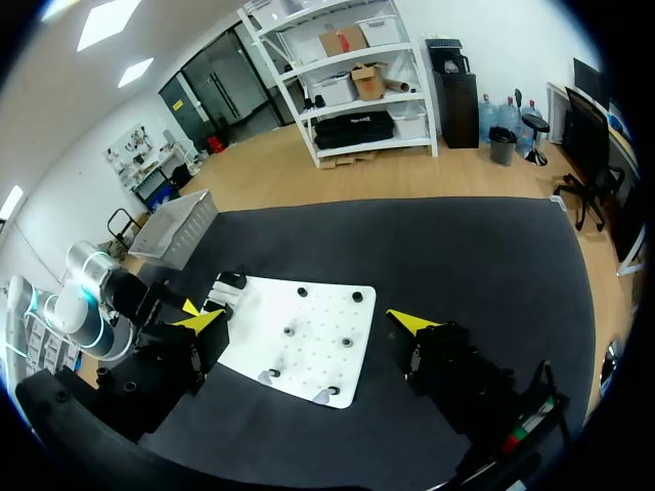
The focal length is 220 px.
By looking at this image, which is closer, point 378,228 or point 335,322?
point 335,322

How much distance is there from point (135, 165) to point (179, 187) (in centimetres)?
115.7

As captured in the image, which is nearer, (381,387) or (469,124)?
(381,387)

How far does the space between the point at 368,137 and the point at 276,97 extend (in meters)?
2.568

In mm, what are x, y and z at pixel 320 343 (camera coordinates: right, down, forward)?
(9, 129, 246)

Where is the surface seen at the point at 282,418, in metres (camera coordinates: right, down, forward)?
(-0.037, 0.221, 0.195)

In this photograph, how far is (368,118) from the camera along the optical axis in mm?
1731

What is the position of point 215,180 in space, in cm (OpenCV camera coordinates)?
(-156.7, -93.1, 313.3)

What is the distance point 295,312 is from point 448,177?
160.5 centimetres

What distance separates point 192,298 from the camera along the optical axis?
398 millimetres

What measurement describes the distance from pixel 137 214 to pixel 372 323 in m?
4.646

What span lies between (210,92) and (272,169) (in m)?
2.758

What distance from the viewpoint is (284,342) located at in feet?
0.864

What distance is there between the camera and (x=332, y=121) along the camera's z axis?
1939 mm

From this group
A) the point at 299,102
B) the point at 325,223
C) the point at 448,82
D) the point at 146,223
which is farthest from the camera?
the point at 299,102

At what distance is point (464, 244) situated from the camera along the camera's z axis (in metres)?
0.257

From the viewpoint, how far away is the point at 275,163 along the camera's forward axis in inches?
102.79

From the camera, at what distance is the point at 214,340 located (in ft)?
0.275

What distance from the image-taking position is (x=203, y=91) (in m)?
3.257

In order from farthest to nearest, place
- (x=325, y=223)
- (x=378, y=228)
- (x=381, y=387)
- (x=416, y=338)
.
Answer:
(x=325, y=223)
(x=378, y=228)
(x=381, y=387)
(x=416, y=338)

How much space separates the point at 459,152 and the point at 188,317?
6.982 ft

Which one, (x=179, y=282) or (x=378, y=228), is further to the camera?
(x=179, y=282)

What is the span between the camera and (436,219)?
0.304 metres
